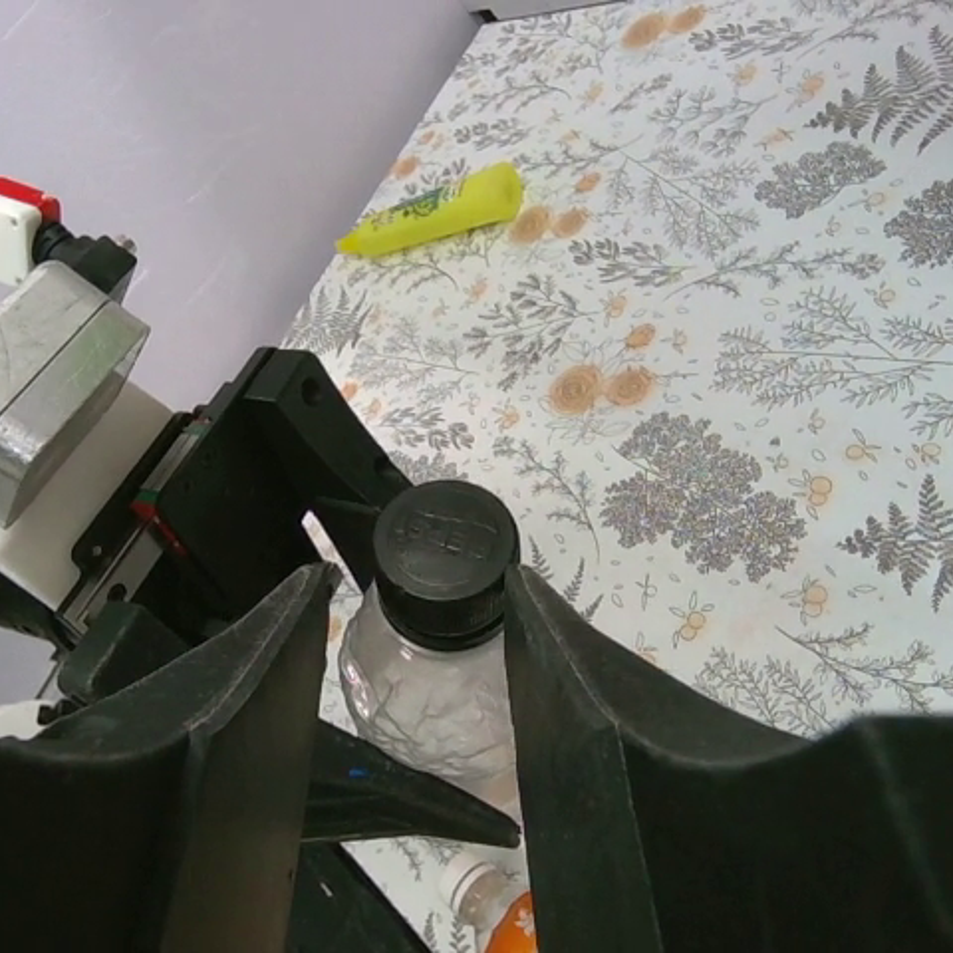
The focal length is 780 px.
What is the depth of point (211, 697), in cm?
8.4
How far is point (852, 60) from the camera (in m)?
0.513
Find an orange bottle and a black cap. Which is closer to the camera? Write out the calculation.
Orange bottle: at (493, 904), depth ≈ 37.1 cm
Black cap: at (445, 541), depth ≈ 15.4 cm
Comparison: 15.4 < 37.1
Closer: black cap
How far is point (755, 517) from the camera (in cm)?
42.2
